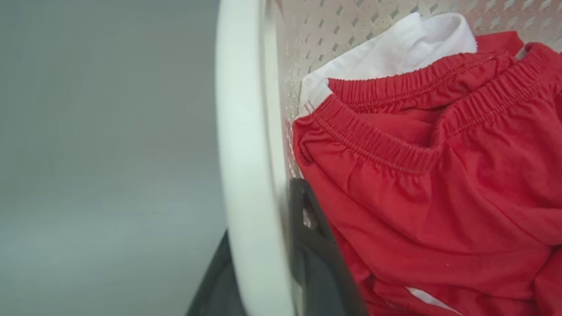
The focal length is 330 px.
<question>How far is the spot at pixel x=99, y=195 from me, looking through this camera, in metres? Format: JSON</question>
<answer>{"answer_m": 0.333}</answer>
<question>What's nearer the camera in this picture, the spot at pixel x=81, y=220 or the spot at pixel x=524, y=237? Format: JSON</question>
<answer>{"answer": "spot at pixel x=524, y=237"}</answer>
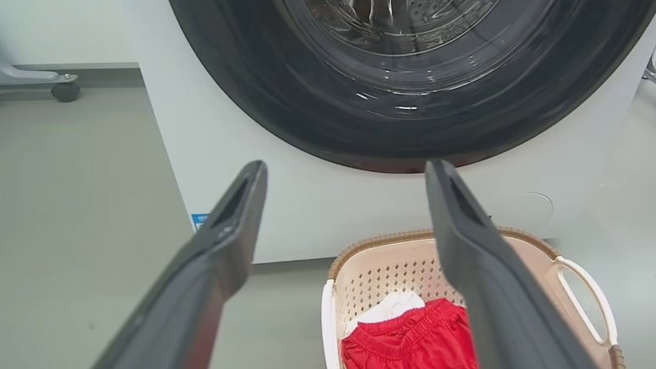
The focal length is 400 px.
<question>How far is the spot at pixel x=464, y=103 from me, looking through this camera, in metres? Format: JSON</question>
<answer>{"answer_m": 0.457}</answer>
<question>What's nearer the camera in this picture, the spot at pixel x=38, y=178 or the spot at pixel x=570, y=148? Format: JSON</question>
<answer>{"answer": "spot at pixel x=570, y=148"}</answer>
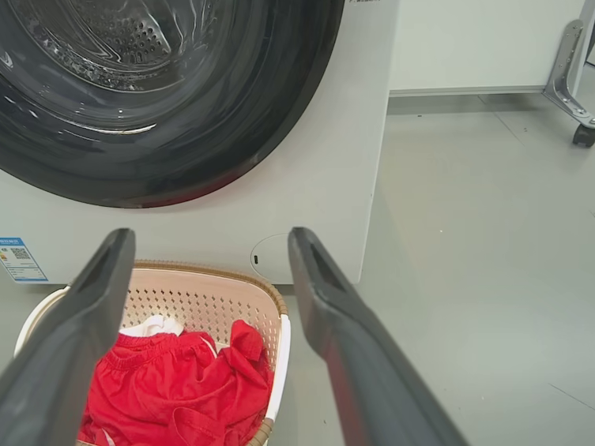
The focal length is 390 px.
<question>How far is the spot at pixel x=461, y=332 from me, looking through this camera, in metres? Format: JSON</question>
<answer>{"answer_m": 0.593}</answer>
<question>What's nearer the camera in this picture, the spot at pixel x=204, y=342 or the spot at pixel x=416, y=172? Format: JSON</question>
<answer>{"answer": "spot at pixel x=204, y=342"}</answer>
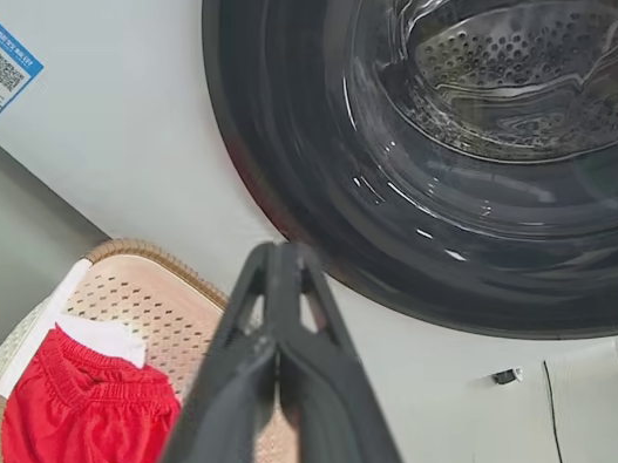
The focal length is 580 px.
<question>How far is the spot at pixel x=366, y=94 from me, looking through this camera, in metres? Format: JSON</question>
<answer>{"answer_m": 0.456}</answer>
